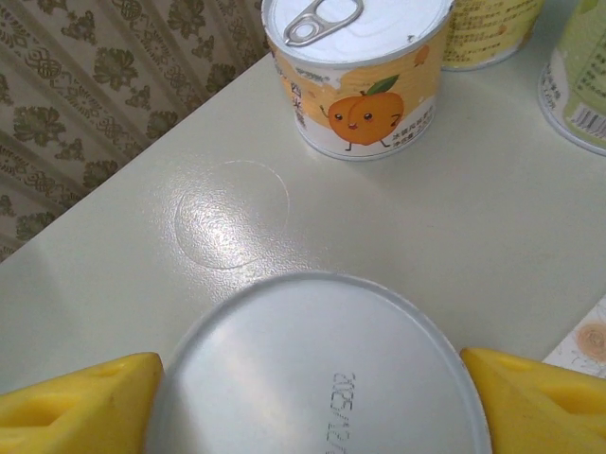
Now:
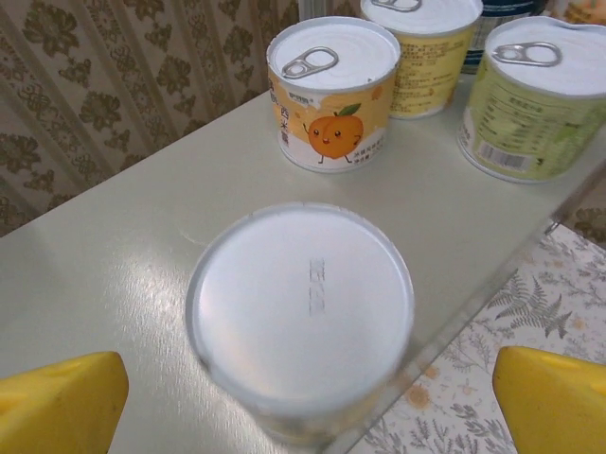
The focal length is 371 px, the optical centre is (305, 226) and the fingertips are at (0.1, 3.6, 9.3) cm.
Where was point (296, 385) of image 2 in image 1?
out of view
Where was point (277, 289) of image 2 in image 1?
[285, 422]
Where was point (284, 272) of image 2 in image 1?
[294, 392]
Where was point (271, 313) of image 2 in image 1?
out of view
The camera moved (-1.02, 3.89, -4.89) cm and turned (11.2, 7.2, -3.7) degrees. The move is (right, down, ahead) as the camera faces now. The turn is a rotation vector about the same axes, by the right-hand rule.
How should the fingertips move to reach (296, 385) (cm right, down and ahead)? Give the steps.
In image 1: out of view, so can't triangulate
Estimated depth ≈ 10.6 cm
Right of the camera = (x - centre x) · depth / focal length = (296 - 305) · 10.6 / 371 = -0.3 cm
Down from the camera = (y - centre y) · depth / focal length = (385 - 226) · 10.6 / 371 = 4.5 cm
Offset = (right, down, depth) - fingertips = (-0.3, 4.5, 10.6) - (0.1, 3.6, 9.3) = (-0.4, 0.9, 1.3) cm
Between the fingers? maybe
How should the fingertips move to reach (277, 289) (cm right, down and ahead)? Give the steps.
In image 1: (285, 422)
Lens distortion: small
With the camera's turn undone = (285, 422) rotated by (-11.2, -7.2, 3.7) degrees = (214, 528)
Shift in y = 528 - 289 = 239 px
Pixels from centre = 528 - 226 = 302 px
Depth = (focal length · move down - pixels from centre · move ahead) / shift = (371 · 3.89 - 302 · (-4.89)) / 239 = (1443.19 - (-1476.78)) / 239 = 2919.97 / 239 = 12.2 cm
Right of the camera = (x - centre x) · depth / focal length = (277 - 305) · 12.2 / 371 = -0.9 cm
Down from the camera = (y - centre y) · depth / focal length = (289 - 226) · 12.2 / 371 = 2.1 cm
Offset = (right, down, depth) - fingertips = (-0.9, 2.1, 12.2) - (0.1, 3.6, 9.3) = (-1.0, -1.5, 2.9) cm
Between the fingers? no
